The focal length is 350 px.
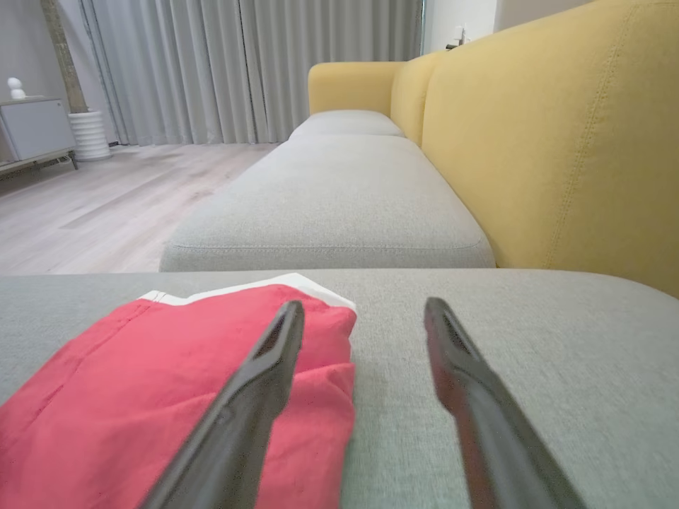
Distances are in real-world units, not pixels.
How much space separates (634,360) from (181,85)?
12.926 ft

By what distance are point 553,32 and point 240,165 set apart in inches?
94.00

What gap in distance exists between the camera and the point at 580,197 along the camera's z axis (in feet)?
1.526

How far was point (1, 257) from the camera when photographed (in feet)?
4.408

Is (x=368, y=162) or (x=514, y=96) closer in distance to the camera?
(x=514, y=96)

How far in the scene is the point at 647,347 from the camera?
0.254m

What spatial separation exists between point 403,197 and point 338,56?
10.144 ft

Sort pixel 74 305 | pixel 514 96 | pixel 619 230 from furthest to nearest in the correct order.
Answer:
pixel 514 96 → pixel 619 230 → pixel 74 305

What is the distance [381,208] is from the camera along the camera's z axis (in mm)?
614

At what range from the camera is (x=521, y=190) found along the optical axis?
1.838 ft

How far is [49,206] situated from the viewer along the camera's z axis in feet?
6.230

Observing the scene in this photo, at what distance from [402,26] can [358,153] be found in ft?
8.978

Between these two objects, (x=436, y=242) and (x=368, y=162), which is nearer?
(x=436, y=242)

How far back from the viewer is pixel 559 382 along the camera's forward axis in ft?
0.724

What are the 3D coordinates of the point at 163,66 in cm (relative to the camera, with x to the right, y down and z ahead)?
(-158.6, -170.2, 333.8)

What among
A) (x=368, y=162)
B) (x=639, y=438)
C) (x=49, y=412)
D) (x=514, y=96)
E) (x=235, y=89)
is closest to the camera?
(x=49, y=412)

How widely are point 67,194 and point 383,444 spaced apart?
252.5cm

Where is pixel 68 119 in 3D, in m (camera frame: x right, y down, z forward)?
(-1.913, -0.957, 2.592)

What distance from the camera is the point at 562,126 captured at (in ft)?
1.532

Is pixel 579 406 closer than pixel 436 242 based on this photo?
Yes

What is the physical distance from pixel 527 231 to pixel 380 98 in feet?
7.476

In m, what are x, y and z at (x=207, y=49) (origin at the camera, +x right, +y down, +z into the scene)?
(-1.170, -1.819, 3.283)

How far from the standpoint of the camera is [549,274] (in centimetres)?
39.0
